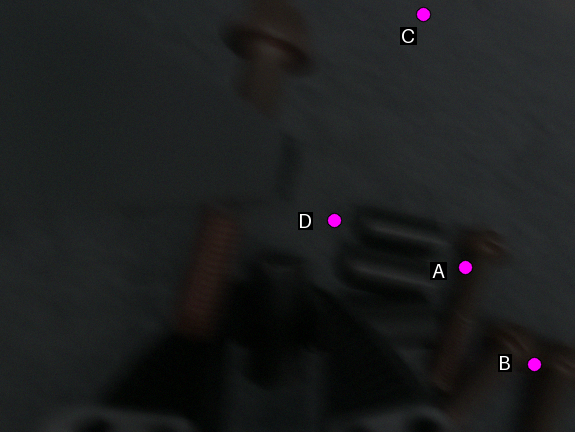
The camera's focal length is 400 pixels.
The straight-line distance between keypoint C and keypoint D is 21 cm.
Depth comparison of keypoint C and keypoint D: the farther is keypoint C.
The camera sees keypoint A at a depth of 17 cm.
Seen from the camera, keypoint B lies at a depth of 15 cm.
